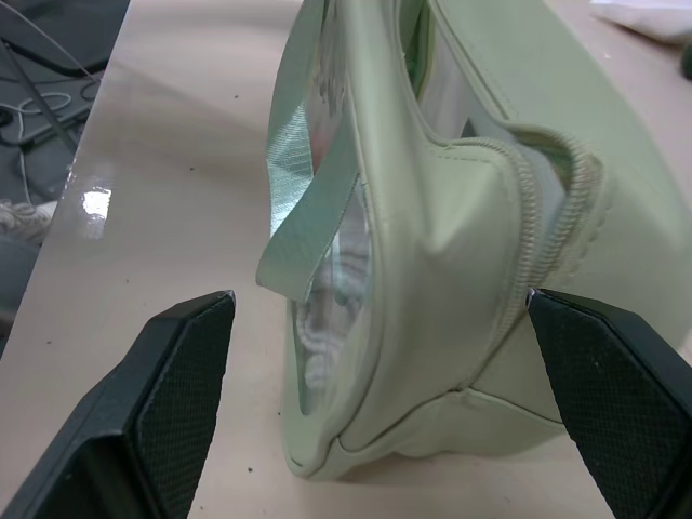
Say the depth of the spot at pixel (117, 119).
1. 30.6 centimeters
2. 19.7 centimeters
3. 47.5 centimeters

1

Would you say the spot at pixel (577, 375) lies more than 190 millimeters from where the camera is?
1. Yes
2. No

2

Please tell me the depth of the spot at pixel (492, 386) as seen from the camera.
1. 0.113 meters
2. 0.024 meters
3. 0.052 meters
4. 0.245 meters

1

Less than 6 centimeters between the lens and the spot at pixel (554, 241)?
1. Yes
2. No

2

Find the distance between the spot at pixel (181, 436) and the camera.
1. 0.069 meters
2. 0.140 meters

1

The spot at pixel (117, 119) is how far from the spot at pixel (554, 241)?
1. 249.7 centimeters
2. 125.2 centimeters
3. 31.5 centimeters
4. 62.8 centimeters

3

